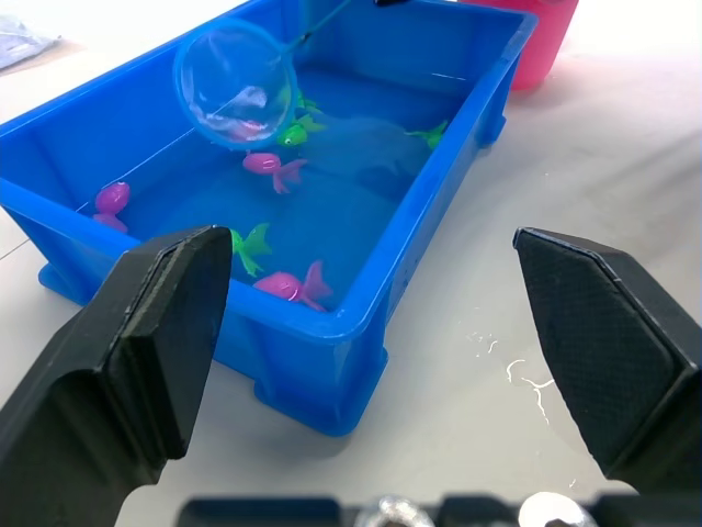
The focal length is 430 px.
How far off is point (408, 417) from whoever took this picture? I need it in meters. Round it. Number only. 0.19
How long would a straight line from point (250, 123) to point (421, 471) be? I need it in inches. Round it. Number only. 8
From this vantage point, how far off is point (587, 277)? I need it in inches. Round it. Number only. 3
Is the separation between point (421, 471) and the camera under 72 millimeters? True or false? False.
